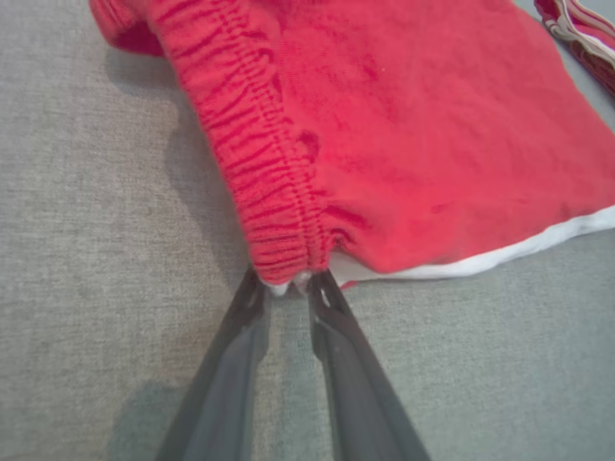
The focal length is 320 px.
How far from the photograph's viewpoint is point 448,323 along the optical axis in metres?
0.14

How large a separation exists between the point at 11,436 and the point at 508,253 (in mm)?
194

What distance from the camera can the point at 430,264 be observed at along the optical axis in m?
0.13

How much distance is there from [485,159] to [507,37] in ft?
0.27

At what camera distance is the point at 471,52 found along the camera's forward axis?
0.528 feet

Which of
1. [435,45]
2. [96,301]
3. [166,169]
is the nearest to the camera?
[96,301]

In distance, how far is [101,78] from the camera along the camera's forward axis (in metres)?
0.12

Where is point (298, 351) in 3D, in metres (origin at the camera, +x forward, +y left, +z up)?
(0.110, 0.003, -0.042)

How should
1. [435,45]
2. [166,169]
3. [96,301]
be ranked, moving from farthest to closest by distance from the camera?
1. [435,45]
2. [166,169]
3. [96,301]

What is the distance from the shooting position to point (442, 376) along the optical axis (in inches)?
5.09

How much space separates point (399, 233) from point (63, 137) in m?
0.12

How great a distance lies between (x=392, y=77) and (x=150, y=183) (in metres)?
0.10

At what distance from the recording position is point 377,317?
0.13 m

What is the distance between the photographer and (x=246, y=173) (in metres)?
0.08

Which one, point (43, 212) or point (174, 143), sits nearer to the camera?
point (43, 212)

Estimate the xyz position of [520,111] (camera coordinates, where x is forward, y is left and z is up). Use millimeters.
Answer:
(175, -118, 66)

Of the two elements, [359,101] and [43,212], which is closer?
[43,212]

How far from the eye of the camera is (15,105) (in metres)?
0.10

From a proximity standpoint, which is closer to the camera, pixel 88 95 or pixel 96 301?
pixel 96 301

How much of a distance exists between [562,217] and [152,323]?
0.20 metres

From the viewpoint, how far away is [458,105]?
0.499ft

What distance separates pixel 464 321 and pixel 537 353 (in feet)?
0.15

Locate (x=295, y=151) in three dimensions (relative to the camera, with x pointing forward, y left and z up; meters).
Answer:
(0.081, 0.003, 0.020)
